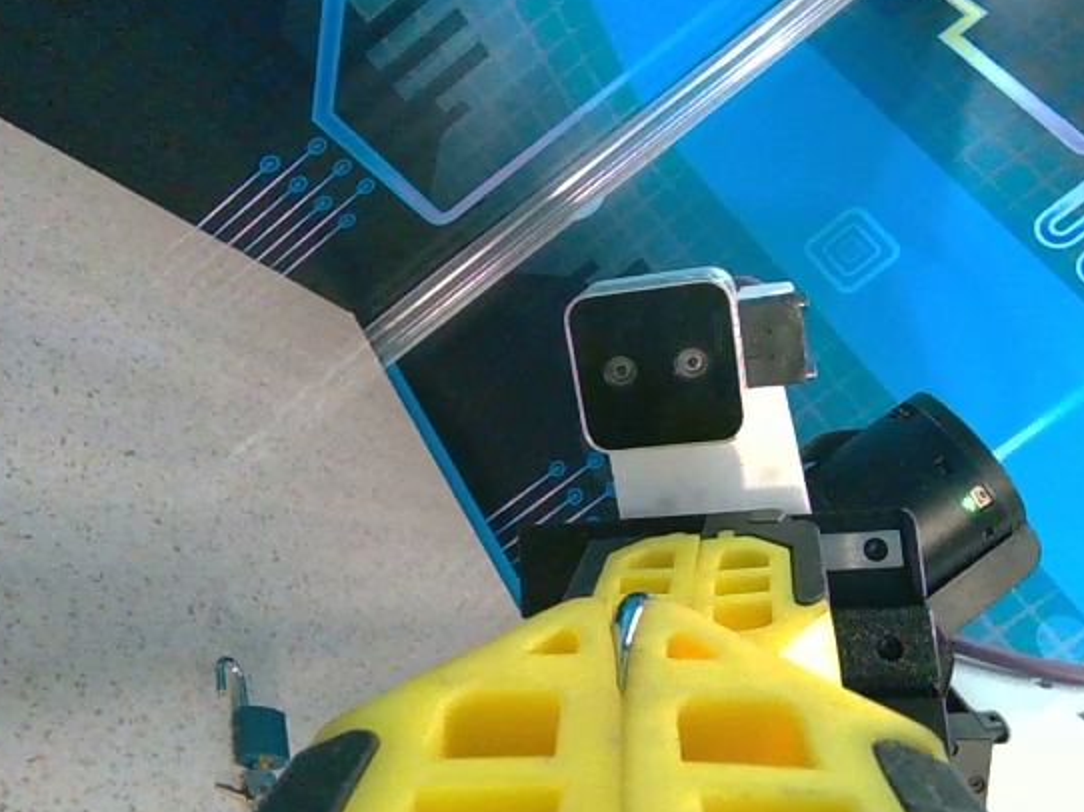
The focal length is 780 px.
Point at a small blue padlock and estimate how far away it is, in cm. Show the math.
Position in the image: (259, 729)
Opposite edges: (232, 730), (284, 718)
Size in the image = √((284 - 232)² + (730 - 718)²) = 53 px
True size ≈ 2.3 cm
Distance from the camera = focal length · true size / size in the image = 780 · 2.3 / 53 = 33.8 cm
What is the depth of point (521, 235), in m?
0.90
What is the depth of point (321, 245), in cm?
77.9
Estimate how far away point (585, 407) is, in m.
0.20
